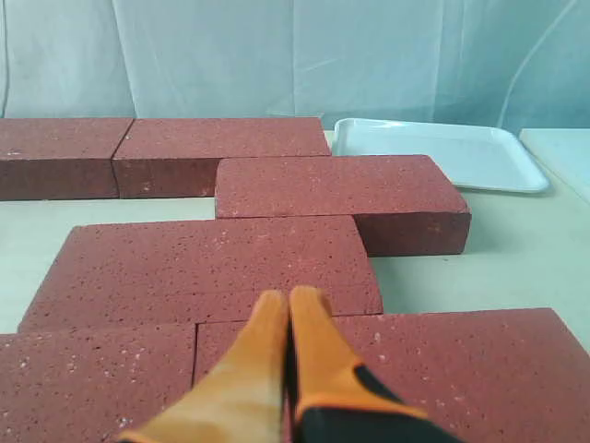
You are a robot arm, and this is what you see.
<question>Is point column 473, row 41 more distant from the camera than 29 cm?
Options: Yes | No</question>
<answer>Yes</answer>
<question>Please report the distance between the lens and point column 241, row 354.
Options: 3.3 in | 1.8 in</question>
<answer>3.3 in</answer>
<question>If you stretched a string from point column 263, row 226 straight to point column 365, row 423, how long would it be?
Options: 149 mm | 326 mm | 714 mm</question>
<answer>326 mm</answer>
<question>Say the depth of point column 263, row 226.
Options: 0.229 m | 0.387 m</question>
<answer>0.387 m</answer>
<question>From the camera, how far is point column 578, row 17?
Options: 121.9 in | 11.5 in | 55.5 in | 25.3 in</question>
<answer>25.3 in</answer>
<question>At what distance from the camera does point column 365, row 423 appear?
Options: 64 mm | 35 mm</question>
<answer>64 mm</answer>
